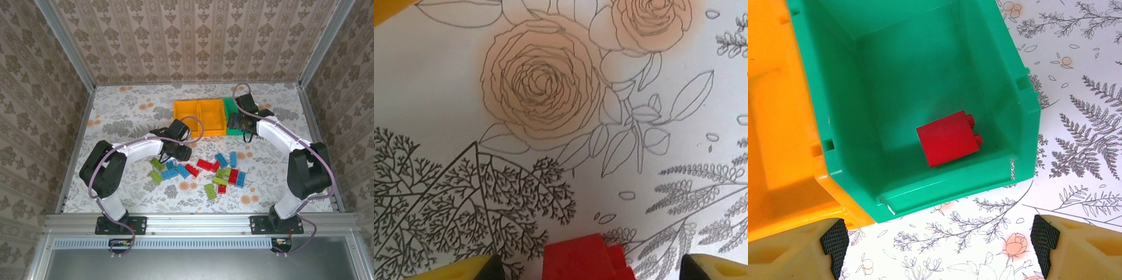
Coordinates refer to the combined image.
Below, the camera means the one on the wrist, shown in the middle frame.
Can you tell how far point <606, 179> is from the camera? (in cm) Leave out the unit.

11.7

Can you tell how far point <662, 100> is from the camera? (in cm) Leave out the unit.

11.5

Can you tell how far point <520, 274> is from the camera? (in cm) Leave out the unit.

12.0

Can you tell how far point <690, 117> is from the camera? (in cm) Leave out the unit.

11.6

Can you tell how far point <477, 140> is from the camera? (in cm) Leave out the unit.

11.6

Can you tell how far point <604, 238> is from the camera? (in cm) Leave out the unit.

11.9

